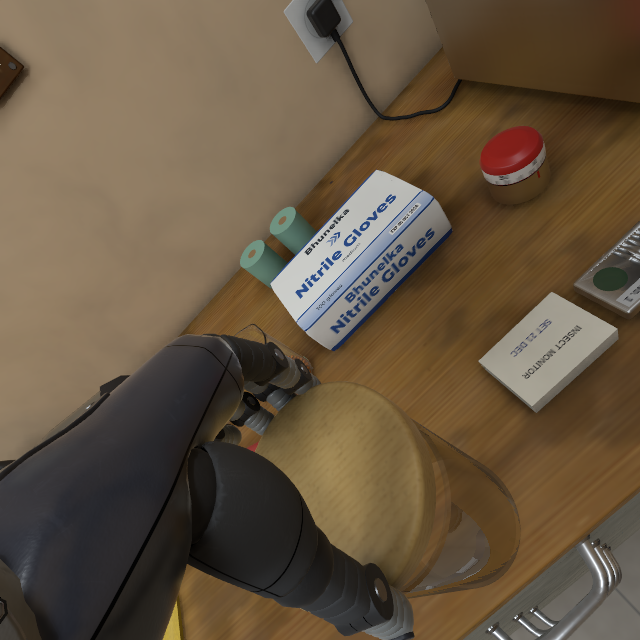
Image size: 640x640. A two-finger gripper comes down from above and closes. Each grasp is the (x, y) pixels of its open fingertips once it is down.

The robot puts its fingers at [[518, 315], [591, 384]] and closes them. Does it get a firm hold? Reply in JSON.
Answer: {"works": true}

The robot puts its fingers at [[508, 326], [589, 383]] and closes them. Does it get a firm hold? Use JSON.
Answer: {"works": true}

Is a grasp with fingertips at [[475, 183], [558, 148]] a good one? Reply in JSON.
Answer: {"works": true}

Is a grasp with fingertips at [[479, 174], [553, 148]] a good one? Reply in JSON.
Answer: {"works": true}

